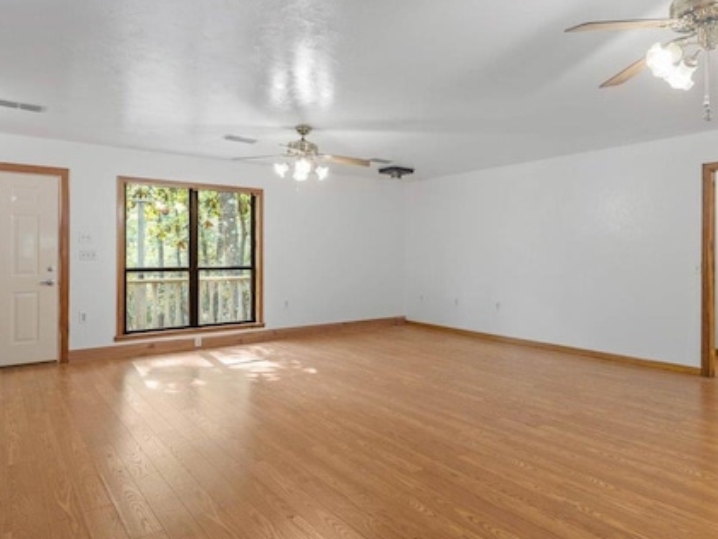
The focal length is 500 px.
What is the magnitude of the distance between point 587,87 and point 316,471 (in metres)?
3.14

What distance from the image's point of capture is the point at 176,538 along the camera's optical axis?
2378 millimetres

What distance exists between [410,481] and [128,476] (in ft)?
5.10

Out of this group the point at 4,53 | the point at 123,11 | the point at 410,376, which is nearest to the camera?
the point at 123,11

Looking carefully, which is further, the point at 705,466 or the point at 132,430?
the point at 132,430

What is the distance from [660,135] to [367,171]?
409cm

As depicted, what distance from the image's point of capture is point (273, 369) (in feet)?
18.2

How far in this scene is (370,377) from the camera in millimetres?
5073

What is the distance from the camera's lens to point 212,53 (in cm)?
306

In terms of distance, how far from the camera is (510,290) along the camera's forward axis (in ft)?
22.5

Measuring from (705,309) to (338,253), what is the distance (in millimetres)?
5095

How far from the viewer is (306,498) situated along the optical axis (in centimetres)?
266

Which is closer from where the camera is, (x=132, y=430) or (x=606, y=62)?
(x=606, y=62)

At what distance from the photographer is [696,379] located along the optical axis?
4.67 meters

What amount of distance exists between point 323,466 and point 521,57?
2.71 m

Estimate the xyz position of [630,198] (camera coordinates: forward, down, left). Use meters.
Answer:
(5.39, -0.81, -3.14)

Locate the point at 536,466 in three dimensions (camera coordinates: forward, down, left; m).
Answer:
(2.90, 1.14, -1.05)

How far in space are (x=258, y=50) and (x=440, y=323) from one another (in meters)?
5.86

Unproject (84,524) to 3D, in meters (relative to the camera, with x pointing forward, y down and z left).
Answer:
(2.54, 1.15, 1.23)

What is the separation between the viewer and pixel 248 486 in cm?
283

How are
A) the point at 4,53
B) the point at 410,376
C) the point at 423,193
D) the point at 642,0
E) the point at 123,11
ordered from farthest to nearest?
the point at 423,193, the point at 410,376, the point at 4,53, the point at 123,11, the point at 642,0

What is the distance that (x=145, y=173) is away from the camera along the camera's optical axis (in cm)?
644
